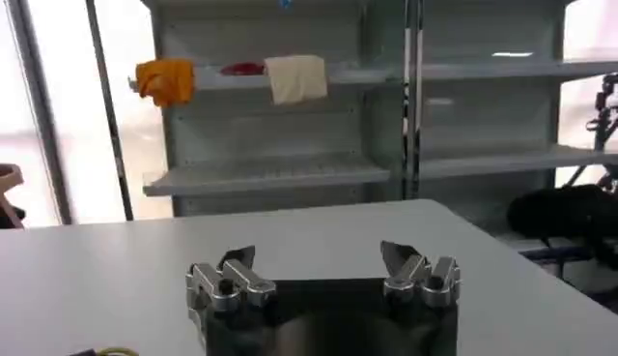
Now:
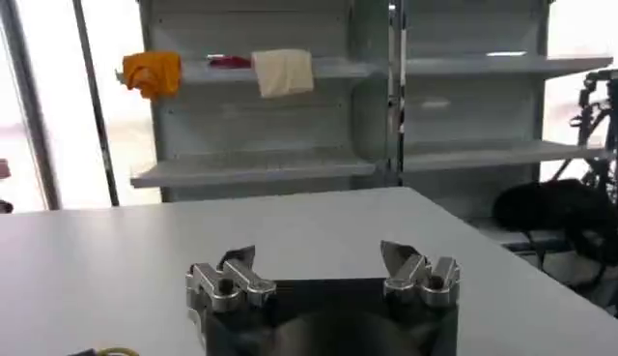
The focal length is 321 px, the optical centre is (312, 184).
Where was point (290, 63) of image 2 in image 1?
[303, 69]
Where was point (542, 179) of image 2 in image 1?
[558, 185]
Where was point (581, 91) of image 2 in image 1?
[598, 94]
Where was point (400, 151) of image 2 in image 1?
[415, 157]
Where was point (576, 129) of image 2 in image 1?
[593, 133]
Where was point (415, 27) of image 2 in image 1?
[428, 29]
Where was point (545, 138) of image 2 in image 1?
[561, 143]
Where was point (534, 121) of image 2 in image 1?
[549, 125]
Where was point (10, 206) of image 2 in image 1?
[22, 213]
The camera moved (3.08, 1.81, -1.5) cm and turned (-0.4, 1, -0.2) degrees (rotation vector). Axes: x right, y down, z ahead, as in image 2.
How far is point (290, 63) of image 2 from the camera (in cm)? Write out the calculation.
Same point in image 1: (303, 69)
Lens distortion: small
Without the rotation = (303, 69) rotated by (0.4, -1, 0.2) degrees = (298, 66)
Shift in x = 298 - 290 = 8 px, too small to triangulate
Depth: about 111.9 cm
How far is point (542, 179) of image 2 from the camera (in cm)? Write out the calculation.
Same point in image 1: (558, 185)
Lens distortion: small
Without the rotation = (558, 185) rotated by (0.4, -1, 0.2) degrees = (549, 184)
Shift in x = 549 - 542 = 7 px, too small to triangulate
Depth: about 172.3 cm
